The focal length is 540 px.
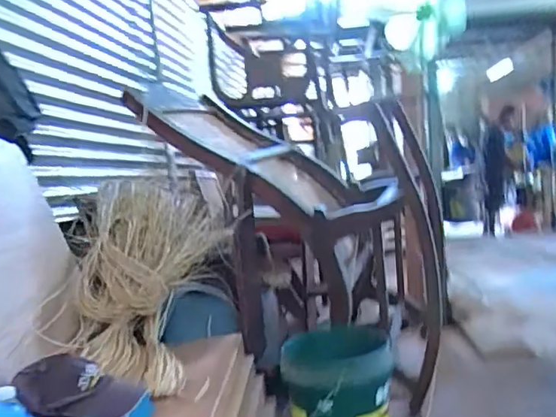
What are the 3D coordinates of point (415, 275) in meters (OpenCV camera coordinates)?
(0.547, 0.267, 2.075)

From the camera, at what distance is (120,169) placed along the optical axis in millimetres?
2478

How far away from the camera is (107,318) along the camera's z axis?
136.3cm

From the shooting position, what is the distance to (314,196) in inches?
88.33

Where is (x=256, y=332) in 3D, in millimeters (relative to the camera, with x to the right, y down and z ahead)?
(-64, 401, 1718)

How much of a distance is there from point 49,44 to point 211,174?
0.99 metres

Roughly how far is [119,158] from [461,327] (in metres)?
1.77

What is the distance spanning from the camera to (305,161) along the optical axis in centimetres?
218.3

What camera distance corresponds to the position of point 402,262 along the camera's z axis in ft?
6.88

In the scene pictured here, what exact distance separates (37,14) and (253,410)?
5.202 ft

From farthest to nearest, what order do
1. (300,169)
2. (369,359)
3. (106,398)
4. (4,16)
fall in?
1. (300,169)
2. (4,16)
3. (369,359)
4. (106,398)

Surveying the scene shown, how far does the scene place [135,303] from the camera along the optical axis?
1.40 meters

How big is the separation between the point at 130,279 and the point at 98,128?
3.647 ft

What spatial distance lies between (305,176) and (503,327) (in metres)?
1.15

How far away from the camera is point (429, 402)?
165.6cm

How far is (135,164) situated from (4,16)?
0.94 m

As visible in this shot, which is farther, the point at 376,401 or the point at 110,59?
the point at 110,59

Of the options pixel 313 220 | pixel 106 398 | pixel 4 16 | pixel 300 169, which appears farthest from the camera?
pixel 300 169

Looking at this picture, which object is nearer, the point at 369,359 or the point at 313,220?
the point at 369,359

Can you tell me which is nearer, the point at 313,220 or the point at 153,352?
the point at 153,352

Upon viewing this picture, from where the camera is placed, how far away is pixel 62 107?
6.981 ft

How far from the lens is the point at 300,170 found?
221.5cm

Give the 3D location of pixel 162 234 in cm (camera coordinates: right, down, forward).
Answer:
(-37.2, 8.7, 178.9)
